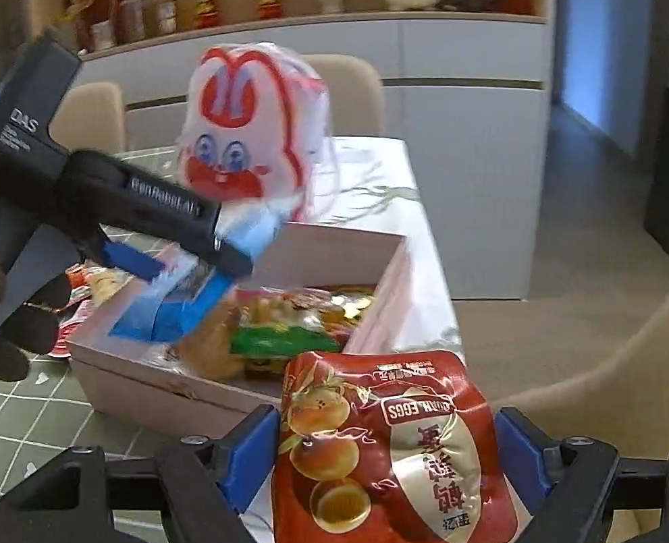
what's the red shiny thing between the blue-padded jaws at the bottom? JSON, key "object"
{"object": "food packet"}
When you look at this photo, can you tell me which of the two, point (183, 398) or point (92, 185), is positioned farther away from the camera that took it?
Point (183, 398)
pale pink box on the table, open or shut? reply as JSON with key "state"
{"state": "open"}
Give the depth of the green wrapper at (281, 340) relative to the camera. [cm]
About 33.7 cm
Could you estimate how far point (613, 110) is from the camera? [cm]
About 294.8 cm
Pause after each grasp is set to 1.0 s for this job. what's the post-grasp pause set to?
1.0 s
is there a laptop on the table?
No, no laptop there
